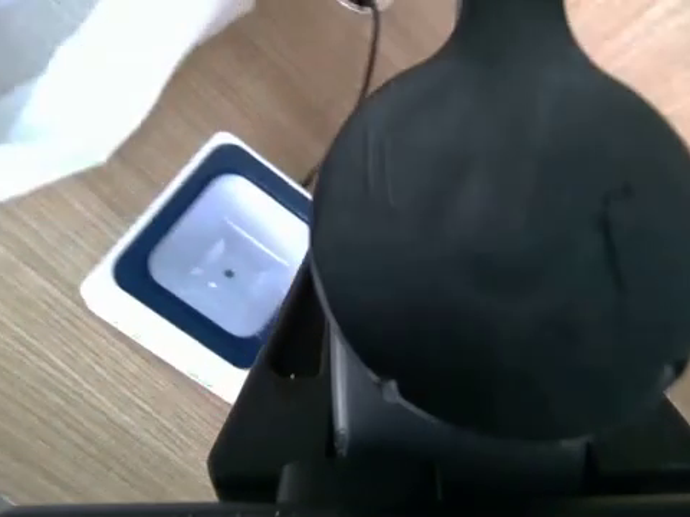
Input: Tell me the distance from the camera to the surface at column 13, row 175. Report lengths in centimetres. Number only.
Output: 23.2
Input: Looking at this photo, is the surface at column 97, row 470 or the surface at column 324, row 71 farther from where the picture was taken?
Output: surface at column 324, row 71
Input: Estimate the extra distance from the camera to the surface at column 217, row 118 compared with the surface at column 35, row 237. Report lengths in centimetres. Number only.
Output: 4.4
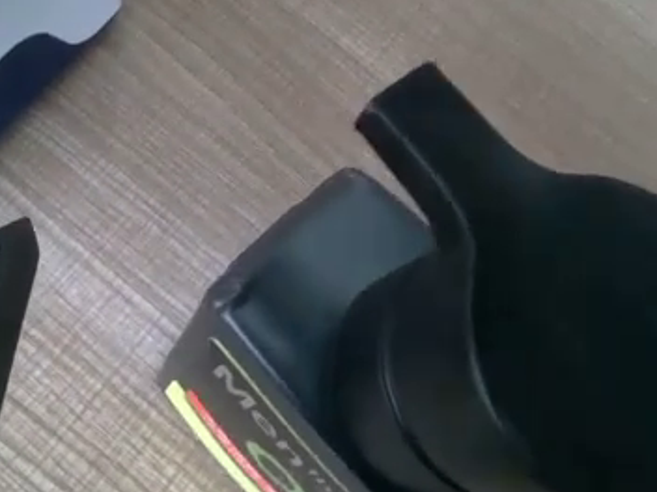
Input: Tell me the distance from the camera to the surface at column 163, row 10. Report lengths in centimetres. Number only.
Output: 20.9
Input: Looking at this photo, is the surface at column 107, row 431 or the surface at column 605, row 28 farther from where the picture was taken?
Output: surface at column 605, row 28
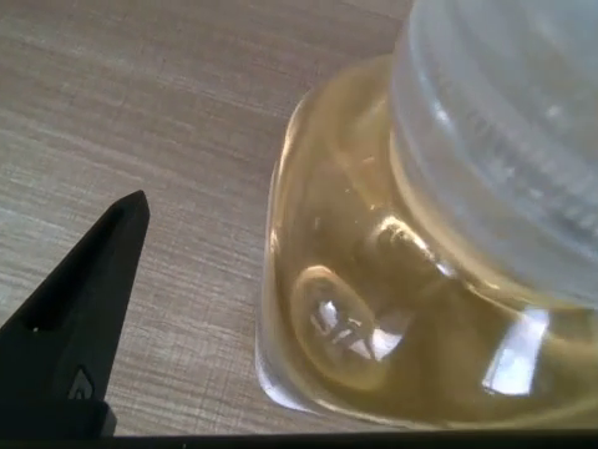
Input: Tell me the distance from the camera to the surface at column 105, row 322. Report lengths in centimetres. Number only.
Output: 8.8
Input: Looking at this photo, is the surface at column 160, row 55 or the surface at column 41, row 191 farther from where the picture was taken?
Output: surface at column 160, row 55
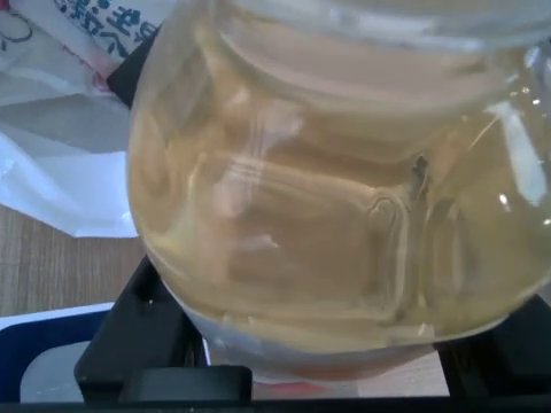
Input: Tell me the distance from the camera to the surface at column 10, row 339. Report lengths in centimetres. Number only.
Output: 13.6
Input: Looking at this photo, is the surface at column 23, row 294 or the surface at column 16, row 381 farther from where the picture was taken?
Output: surface at column 23, row 294
